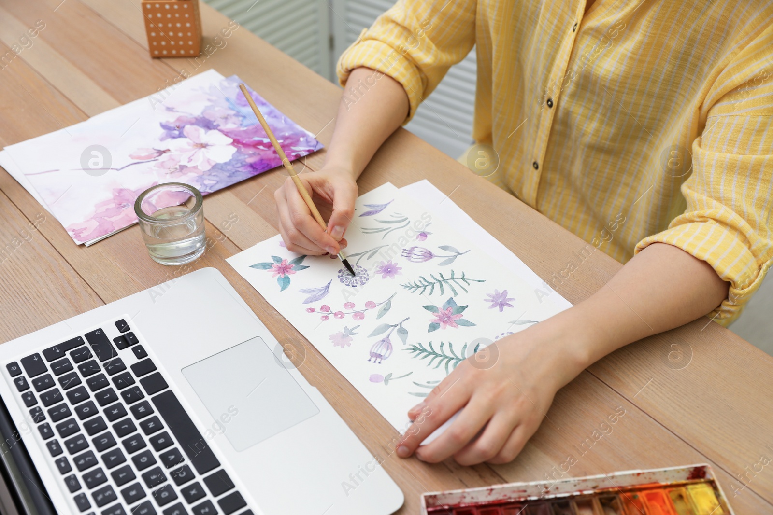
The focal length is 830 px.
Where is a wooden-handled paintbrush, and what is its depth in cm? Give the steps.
Location: (292, 172)
Opposite edges: (240, 84), (351, 274)
Size in the image = √((351 - 240)² + (274 - 84)²) = 220 px
Physical size ≈ 22.1 cm
Distance = focal length · physical size / size in the image = 830 · 22.1 / 220 = 83.4 cm
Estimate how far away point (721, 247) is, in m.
0.787
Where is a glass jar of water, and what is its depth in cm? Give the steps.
Location: (172, 222)
Opposite edges: (162, 184), (181, 264)
Size in the image = √((181 - 162)² + (264 - 184)²) = 82 px
Physical size ≈ 8.1 cm
Distance = focal length · physical size / size in the image = 830 · 8.1 / 82 = 82.0 cm
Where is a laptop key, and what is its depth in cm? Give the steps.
Location: (185, 432)
Opposite edges: (160, 393), (210, 469)
Size in the image = √((210 - 160)² + (469 - 393)²) = 91 px
Physical size ≈ 7.5 cm
Distance = focal length · physical size / size in the image = 830 · 7.5 / 91 = 68.4 cm
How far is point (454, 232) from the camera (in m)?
0.865
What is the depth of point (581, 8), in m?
0.936
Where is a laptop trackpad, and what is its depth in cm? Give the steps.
Location: (249, 393)
Opposite edges: (189, 365), (305, 419)
Size in the image = √((305 - 189)² + (419 - 365)²) = 128 px
Physical size ≈ 11.0 cm
Distance = focal length · physical size / size in the image = 830 · 11.0 / 128 = 71.3 cm
